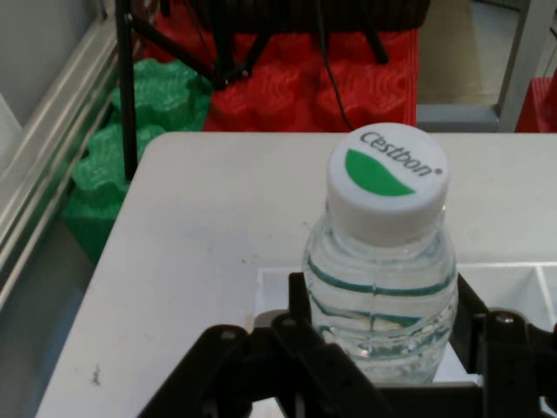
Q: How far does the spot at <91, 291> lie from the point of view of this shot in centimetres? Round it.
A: 49 centimetres
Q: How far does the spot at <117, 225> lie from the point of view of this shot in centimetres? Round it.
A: 54 centimetres
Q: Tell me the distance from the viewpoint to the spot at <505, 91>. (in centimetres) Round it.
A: 118 centimetres
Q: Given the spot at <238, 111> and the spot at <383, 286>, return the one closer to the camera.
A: the spot at <383, 286>
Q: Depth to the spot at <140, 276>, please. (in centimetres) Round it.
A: 50 centimetres
